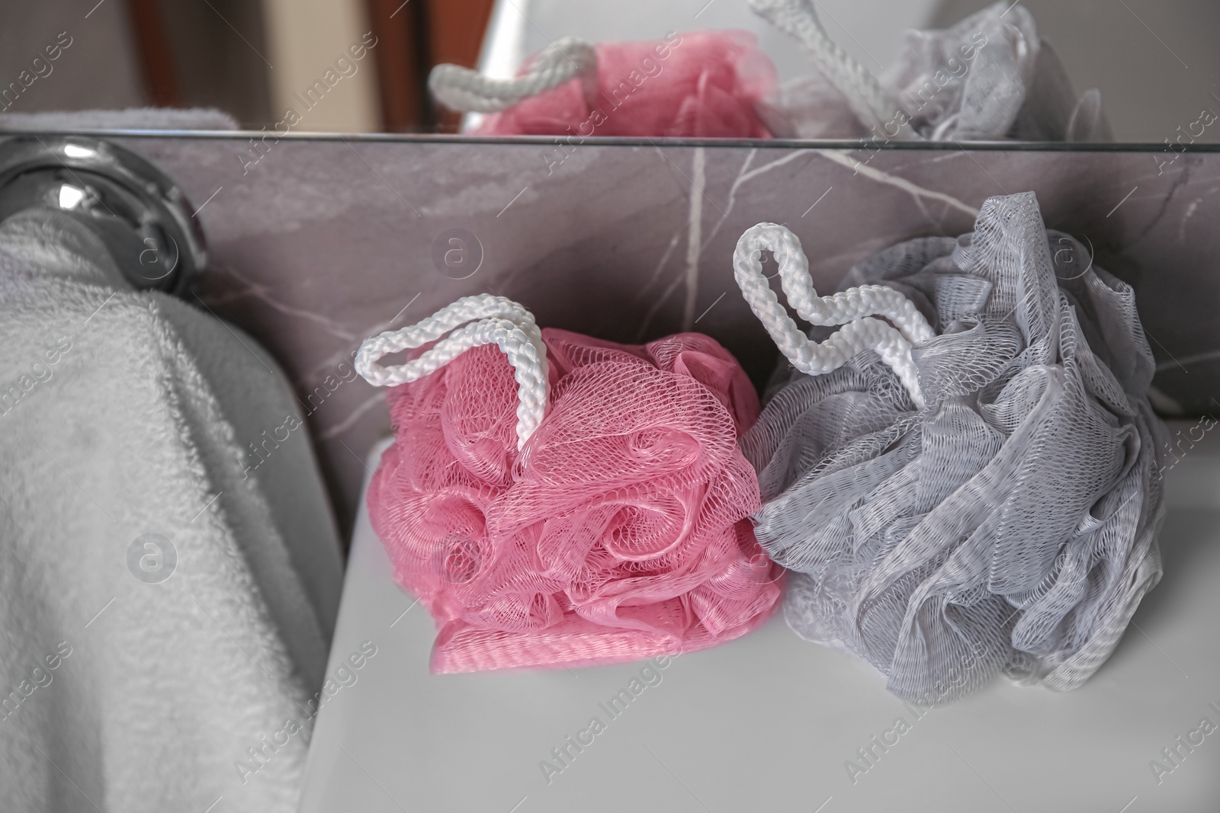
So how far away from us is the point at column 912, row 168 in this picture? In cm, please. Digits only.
37.2
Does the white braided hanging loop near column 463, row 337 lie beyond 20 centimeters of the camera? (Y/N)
Y.
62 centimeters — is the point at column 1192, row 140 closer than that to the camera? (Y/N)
Y.
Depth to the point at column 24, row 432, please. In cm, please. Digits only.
36.6
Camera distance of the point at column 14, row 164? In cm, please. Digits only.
38.2
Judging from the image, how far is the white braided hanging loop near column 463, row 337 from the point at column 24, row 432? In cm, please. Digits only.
13.9
